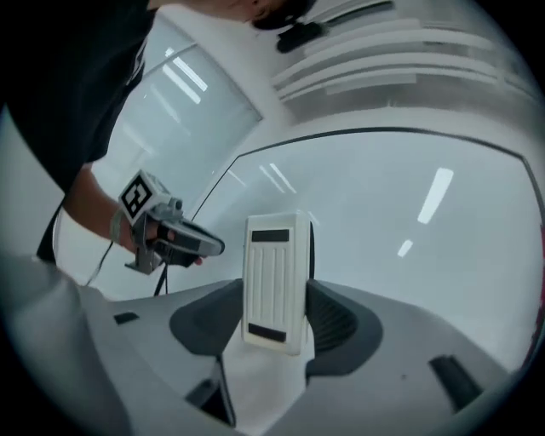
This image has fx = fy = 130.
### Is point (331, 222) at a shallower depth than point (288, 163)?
yes

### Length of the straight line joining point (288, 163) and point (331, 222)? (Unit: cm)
26

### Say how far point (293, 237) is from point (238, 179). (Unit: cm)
55

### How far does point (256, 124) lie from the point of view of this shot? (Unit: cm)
121

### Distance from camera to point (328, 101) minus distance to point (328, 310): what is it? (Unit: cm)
113

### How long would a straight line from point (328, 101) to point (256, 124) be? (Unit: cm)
96

